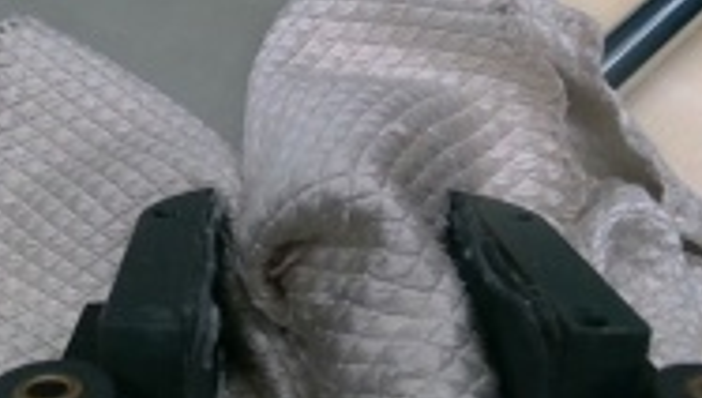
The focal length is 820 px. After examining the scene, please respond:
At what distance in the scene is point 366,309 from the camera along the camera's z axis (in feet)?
0.285

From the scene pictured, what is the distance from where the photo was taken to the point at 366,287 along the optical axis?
0.291ft

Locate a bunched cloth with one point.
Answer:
[407,133]

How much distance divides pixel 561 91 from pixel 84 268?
7.4cm

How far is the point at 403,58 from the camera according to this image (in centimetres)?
12.6

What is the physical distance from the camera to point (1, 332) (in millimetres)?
110

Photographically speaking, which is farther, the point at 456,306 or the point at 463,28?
the point at 463,28

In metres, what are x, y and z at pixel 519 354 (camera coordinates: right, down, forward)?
(0.015, 0.014, 0.077)

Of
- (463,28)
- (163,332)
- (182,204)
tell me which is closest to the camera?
(163,332)

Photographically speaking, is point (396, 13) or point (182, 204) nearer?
point (182, 204)

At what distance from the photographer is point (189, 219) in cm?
9.2

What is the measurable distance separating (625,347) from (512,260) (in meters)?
0.015

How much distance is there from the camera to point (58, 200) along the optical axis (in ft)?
0.414

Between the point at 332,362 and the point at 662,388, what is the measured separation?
3.1 centimetres

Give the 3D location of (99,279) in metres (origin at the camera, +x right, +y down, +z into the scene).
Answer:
(-0.036, 0.012, 0.115)

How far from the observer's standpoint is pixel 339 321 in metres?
0.087

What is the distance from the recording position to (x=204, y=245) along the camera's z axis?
8.7 cm
